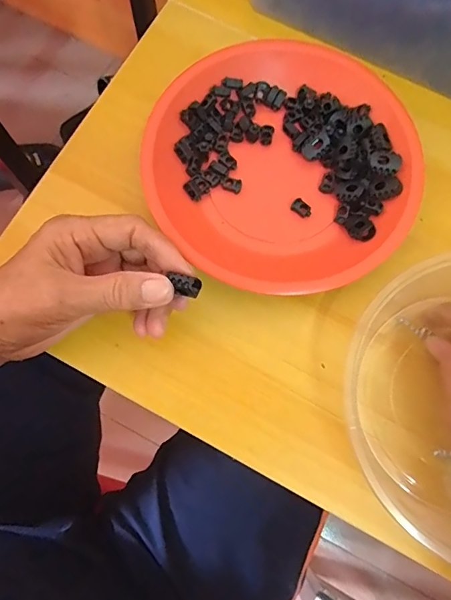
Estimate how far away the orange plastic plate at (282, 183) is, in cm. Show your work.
Edge pixels: (139, 165), (424, 165)
Physical span ≈ 20.9 cm
Span in pixels = 424 - 139 = 285 px
Focal length ≈ 430 px
Distance = focal length × physical span / span in pixels = 430 × 20.9 / 285 = 31.5 cm
